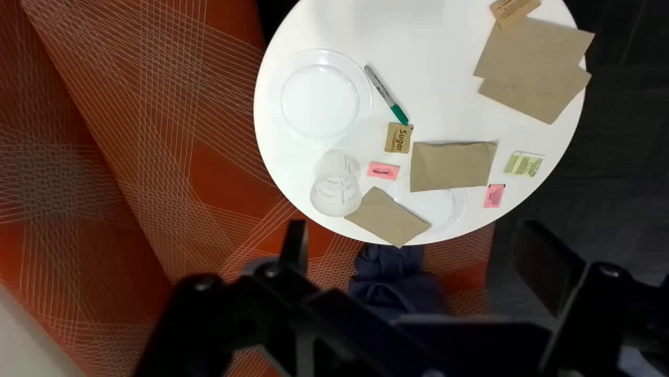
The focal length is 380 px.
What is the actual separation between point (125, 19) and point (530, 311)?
6.822 feet

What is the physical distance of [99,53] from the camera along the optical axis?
0.883m

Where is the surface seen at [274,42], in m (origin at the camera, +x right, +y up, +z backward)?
(-0.103, 0.239, -0.622)

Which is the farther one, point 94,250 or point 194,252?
point 194,252

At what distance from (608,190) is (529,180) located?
974 millimetres

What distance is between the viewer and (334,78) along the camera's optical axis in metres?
0.665

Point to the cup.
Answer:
(335, 186)

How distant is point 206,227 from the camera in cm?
122.5

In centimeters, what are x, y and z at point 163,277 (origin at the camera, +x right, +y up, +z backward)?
(-62.5, -31.3, -137.6)

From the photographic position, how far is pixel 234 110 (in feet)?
3.177

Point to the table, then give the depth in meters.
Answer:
[444,57], 0.650 meters

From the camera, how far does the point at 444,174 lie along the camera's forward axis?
786mm

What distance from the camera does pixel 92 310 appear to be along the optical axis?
1.091m

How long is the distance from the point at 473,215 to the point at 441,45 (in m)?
0.392

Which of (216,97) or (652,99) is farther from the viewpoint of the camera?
(652,99)

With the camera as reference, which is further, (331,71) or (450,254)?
(450,254)

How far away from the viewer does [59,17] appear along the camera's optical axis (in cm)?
83.5

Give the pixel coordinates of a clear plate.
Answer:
[319, 99]

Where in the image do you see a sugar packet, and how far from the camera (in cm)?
[399, 138], 74.0 cm

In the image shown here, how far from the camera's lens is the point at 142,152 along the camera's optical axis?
104.9 cm

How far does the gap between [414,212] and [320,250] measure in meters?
0.508
